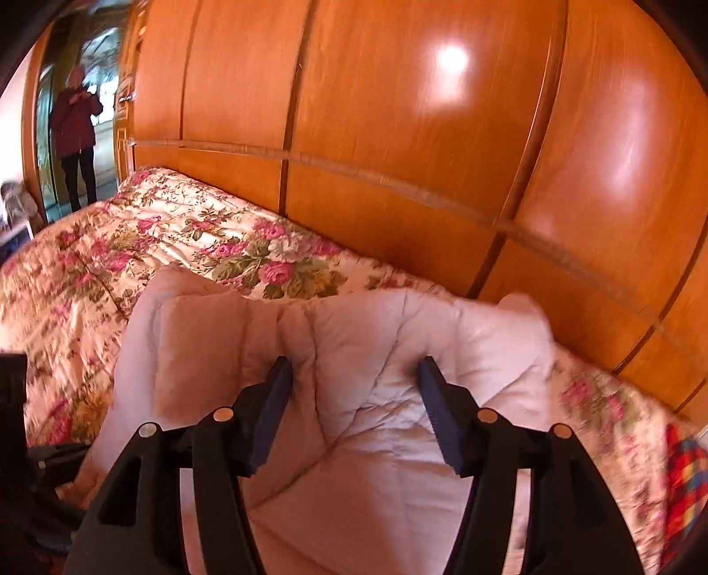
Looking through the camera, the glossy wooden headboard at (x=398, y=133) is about 34.0 cm away.
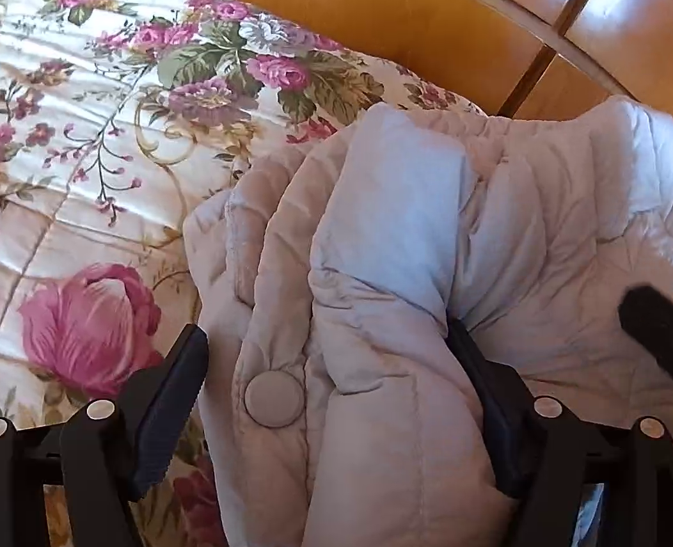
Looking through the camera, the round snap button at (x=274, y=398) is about 9.7 cm away.
